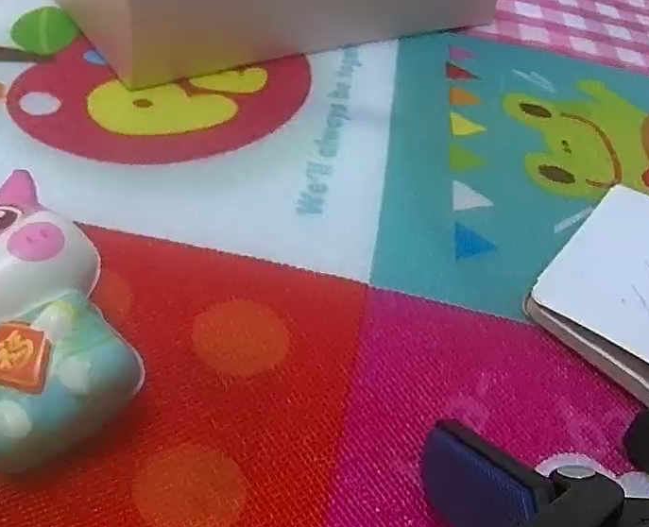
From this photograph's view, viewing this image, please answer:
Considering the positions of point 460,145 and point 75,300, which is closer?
point 75,300

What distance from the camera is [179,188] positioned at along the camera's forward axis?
0.691 feet

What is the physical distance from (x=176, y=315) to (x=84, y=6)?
170 millimetres

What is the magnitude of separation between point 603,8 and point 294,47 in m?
0.225

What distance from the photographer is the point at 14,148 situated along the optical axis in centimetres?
21.4

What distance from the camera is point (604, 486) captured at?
3.79 inches

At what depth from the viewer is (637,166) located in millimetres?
260

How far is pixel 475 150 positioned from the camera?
250 mm

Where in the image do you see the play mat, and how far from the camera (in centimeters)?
[241,223], 20.2 centimeters

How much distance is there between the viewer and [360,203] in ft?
0.715

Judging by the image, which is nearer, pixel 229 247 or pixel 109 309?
pixel 109 309

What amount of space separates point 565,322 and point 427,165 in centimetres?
7.8

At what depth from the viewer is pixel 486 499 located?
11.6 centimetres

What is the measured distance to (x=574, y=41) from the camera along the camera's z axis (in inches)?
13.74

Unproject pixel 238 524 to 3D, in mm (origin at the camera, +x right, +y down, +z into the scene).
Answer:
(-16, 52, 134)

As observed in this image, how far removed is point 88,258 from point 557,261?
0.436 ft

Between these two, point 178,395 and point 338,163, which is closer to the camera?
point 178,395

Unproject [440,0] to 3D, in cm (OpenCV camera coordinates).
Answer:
(5.9, -12.4, 31.8)

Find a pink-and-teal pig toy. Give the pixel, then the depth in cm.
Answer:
[14,322], 12.9 cm
